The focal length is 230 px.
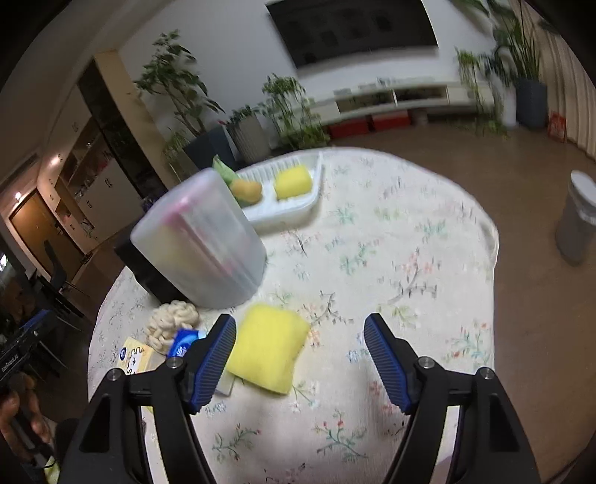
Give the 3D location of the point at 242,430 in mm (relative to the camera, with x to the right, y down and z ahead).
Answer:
(-44, 135, 139)

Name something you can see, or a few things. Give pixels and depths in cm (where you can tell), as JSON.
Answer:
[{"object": "tan soft toy", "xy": [246, 189], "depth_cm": 37.0}, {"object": "white tray", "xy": [294, 212], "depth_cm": 28.5}, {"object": "grey bin", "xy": [579, 220]}]

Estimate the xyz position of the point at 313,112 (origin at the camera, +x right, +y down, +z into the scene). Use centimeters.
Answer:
(11.7, -113.6, 150.7)

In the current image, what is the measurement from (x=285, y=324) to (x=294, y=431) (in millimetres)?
84

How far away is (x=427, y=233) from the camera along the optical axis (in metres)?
0.206

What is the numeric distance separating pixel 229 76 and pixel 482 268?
2279 millimetres

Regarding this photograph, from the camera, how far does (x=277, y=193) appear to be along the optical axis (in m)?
0.352

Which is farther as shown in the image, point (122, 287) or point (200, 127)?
point (200, 127)

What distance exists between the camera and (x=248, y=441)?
0.130m

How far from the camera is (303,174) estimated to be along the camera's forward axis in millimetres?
344

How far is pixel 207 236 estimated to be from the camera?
188 millimetres

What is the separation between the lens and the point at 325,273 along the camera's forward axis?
0.223m

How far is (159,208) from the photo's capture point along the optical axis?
7.57 inches

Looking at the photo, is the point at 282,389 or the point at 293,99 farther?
the point at 293,99

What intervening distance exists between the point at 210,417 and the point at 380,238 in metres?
0.240

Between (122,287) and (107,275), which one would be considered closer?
(122,287)

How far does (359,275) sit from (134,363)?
0.869 ft

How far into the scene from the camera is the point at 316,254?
0.809 ft
